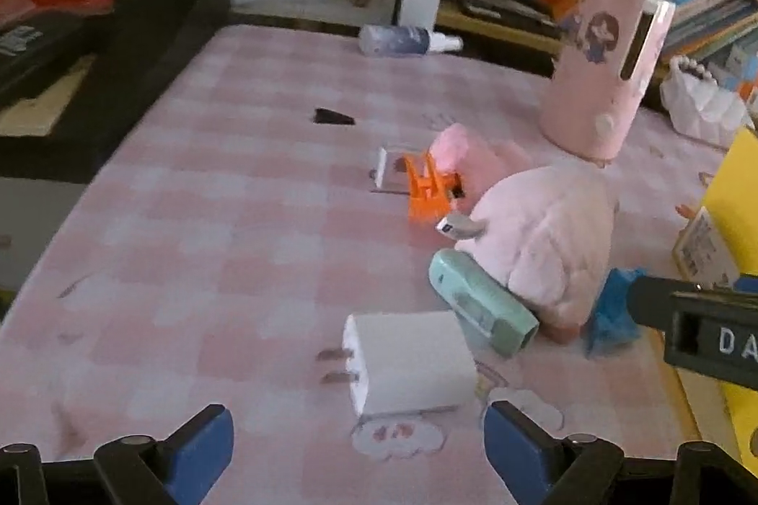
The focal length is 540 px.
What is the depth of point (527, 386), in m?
0.258
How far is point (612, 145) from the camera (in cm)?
43.5
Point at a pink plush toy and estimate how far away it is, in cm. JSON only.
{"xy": [461, 151], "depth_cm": 30.7}
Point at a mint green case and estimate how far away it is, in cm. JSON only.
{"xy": [457, 278], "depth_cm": 27.5}
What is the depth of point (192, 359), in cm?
23.8
